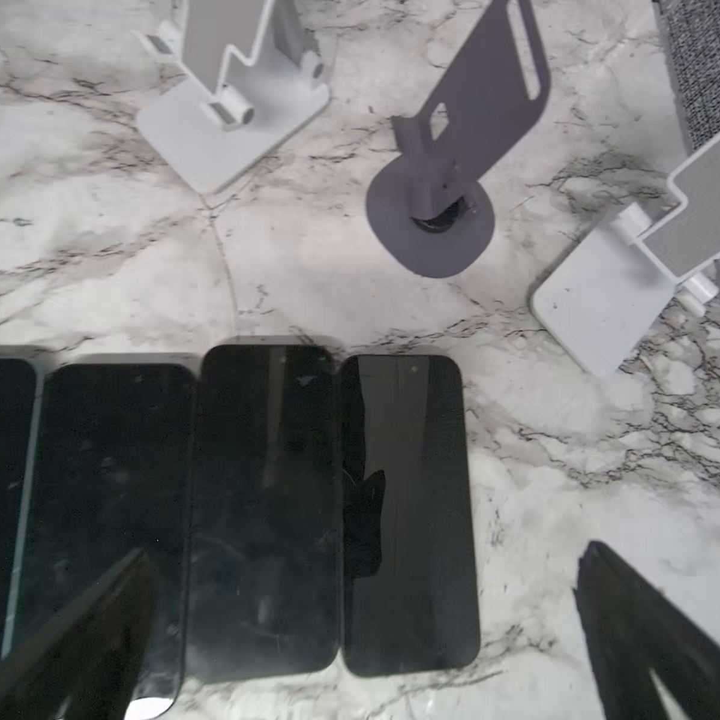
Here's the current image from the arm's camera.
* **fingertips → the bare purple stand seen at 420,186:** 17.9 centimetres.
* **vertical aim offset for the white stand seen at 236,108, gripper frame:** Up 9.6 centimetres.
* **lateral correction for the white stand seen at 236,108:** Left.
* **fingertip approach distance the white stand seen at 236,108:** 17.7 centimetres.
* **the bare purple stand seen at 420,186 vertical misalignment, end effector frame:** Up 6.2 centimetres.
